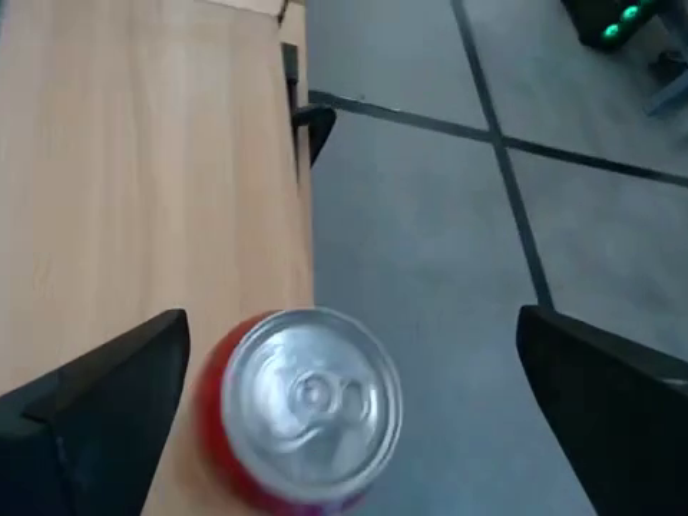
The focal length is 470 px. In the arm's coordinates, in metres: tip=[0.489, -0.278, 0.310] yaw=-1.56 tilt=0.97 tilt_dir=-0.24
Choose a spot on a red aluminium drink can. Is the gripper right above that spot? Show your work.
Red aluminium drink can: pixel (300, 407)
Where the gripper would land: (266, 411)
Error right in the picture ≈ 0.012 m
Error up in the picture ≈ 0.002 m
Picture right, in the arm's axes = (cos(yaw), sin(yaw)) = (cos(-1.56), sin(-1.56)) = (0.011, -1.000)
Picture up, in the arm's axes = (-sin(yaw), cos(yaw)) = (1.000, 0.011)
Move = error right × picture right + error up × picture up = 0.012 × (0.011, -1.000) + 0.002 × (1.000, 0.011) = (0.002, -0.012) m
Goal = tip + move = (0.489, -0.278) + (0.002, -0.012) = (0.491, -0.290) m
Distance to move = √(0.002² + (-0.012)²) = 0.012 m
Lined up (within 0.02 m)? 0.012 < 0.02, so yes
